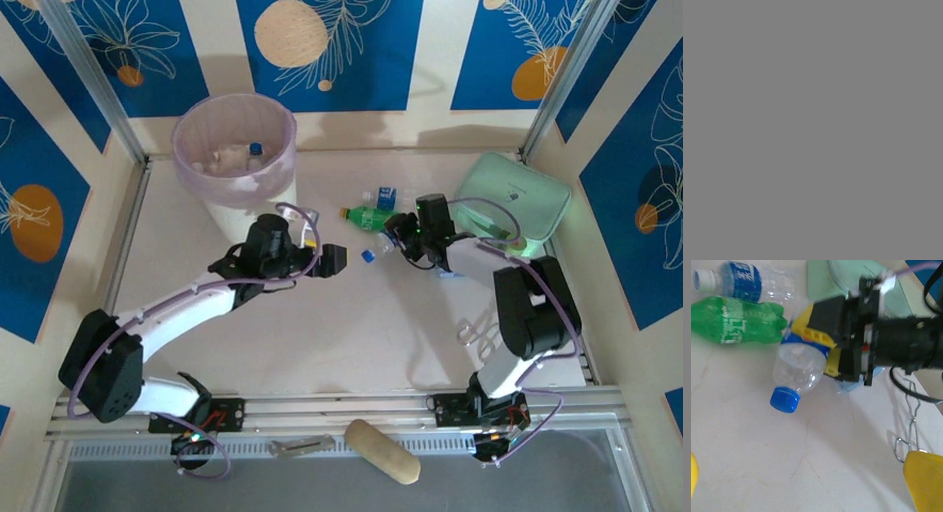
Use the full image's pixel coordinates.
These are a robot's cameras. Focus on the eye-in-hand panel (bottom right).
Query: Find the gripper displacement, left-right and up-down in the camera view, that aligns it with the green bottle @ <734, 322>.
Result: left 3.3 in and up 1.2 in
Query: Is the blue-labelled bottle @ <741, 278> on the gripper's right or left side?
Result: left
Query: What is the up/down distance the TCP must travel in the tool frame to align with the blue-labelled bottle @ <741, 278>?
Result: up 3.3 in
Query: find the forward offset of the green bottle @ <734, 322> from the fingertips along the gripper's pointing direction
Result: approximately 8.0 in
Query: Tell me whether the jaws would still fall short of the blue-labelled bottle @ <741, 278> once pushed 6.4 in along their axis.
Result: yep
